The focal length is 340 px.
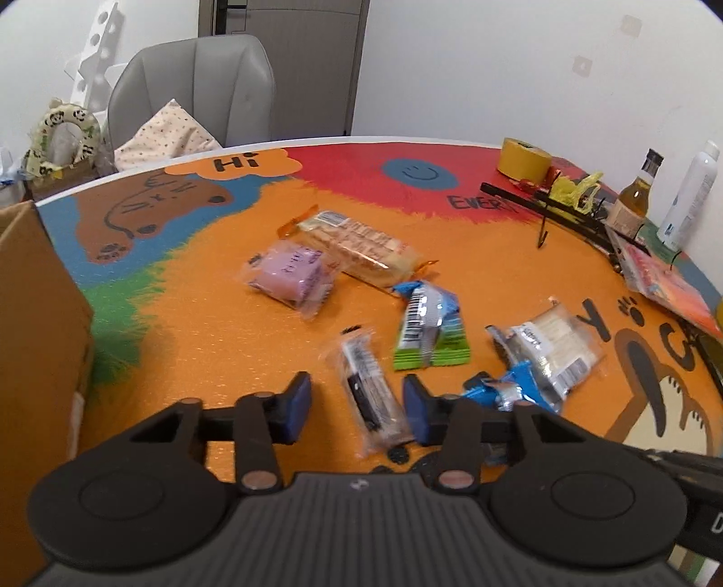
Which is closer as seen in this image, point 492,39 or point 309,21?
point 492,39

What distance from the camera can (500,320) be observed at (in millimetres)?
222

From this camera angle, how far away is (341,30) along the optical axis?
137.2 cm

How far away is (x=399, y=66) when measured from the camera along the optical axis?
124.5 cm

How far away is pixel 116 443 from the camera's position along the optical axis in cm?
6.1

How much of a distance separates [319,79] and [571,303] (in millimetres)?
1834

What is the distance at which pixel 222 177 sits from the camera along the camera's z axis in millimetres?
324

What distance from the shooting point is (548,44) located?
0.596 metres

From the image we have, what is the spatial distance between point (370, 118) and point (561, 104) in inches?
45.53

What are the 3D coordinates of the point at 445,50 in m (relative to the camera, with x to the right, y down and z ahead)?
(0.328, -0.933, 0.964)

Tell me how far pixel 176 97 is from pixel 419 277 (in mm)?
894

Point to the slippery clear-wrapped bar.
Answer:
(368,393)

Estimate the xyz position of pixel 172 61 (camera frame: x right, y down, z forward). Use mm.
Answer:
(-506, -657, 639)

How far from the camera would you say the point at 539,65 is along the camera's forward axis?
0.658 m

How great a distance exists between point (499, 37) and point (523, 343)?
42.12 inches

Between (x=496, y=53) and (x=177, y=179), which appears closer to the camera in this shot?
(x=177, y=179)

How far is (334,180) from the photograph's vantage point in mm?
339

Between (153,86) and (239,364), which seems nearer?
(239,364)
